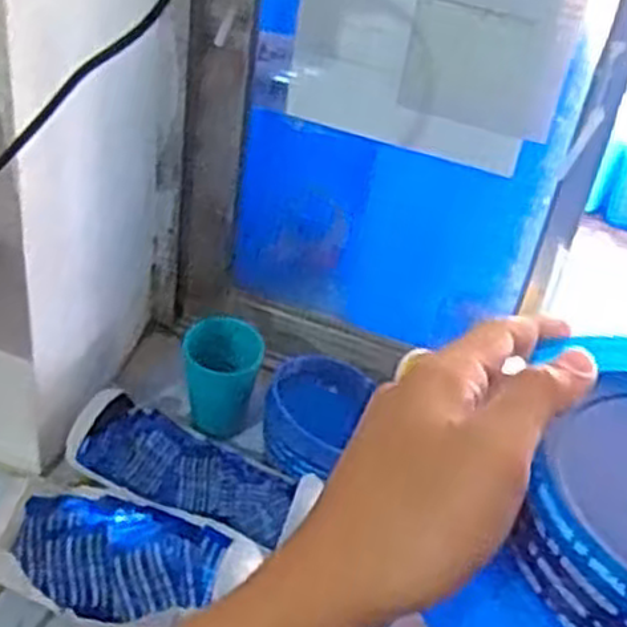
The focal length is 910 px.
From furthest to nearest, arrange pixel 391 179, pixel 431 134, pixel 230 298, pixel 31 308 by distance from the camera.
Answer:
pixel 230 298, pixel 391 179, pixel 431 134, pixel 31 308

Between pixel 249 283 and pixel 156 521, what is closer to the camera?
pixel 156 521

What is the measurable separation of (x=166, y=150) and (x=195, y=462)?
0.917 feet

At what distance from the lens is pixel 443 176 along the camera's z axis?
0.85 metres

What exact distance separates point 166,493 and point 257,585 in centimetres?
48.5

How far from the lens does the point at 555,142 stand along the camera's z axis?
0.73 meters

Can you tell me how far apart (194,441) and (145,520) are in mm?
86

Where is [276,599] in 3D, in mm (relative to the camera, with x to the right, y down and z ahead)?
(-13, 91, 310)

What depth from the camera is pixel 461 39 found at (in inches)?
27.83

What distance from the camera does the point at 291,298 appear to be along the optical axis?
37.34 inches

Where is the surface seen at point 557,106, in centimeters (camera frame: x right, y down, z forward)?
(19.2, -16.4, 71.8)

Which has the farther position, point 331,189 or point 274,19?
point 331,189

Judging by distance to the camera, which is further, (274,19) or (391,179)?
(391,179)

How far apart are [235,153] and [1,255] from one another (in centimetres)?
27.8

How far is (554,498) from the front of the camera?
32.5cm

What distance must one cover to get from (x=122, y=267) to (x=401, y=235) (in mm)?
273

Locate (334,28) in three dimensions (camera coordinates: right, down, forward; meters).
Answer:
(0.018, -0.236, 0.731)

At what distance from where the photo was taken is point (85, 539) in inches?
30.03

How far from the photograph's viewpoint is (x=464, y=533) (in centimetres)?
31.1

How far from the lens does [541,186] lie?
2.505 ft

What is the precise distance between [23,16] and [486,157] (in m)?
0.40

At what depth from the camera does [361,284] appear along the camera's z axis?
3.072 ft

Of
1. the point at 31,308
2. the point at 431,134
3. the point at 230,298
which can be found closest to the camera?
the point at 31,308
